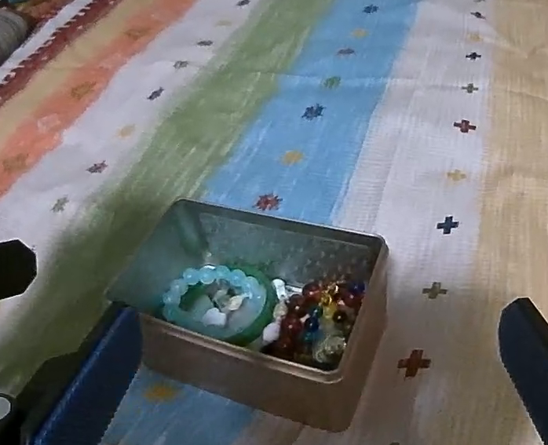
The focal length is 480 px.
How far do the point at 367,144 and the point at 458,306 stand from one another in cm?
17.5

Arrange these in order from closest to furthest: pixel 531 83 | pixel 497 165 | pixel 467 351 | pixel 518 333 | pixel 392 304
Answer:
pixel 518 333, pixel 467 351, pixel 392 304, pixel 497 165, pixel 531 83

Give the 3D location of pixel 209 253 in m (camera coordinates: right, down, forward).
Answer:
(-0.046, 0.023, 0.344)

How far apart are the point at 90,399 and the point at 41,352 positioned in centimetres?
26.3

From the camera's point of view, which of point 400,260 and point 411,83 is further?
point 411,83

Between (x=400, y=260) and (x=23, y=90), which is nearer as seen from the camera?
(x=400, y=260)

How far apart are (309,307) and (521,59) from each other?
365 millimetres

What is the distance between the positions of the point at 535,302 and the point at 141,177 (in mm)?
341

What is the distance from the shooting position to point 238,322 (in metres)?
0.311

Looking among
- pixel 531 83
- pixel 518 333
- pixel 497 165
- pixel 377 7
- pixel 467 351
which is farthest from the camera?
pixel 377 7

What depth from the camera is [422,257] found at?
0.324m

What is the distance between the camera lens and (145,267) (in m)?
0.293

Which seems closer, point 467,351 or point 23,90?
point 467,351

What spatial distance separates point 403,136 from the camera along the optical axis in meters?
0.407

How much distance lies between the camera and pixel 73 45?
683 millimetres

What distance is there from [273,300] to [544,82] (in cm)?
34.8

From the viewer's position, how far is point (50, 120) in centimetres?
53.7

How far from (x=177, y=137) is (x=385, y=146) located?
20.2cm

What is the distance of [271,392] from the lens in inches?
9.44

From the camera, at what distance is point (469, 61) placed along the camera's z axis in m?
0.463

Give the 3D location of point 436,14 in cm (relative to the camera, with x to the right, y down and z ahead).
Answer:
(20.1, -26.2, 54.5)

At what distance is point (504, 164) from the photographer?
1.185ft

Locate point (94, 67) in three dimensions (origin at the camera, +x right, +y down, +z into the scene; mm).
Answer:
(-250, -205, 606)
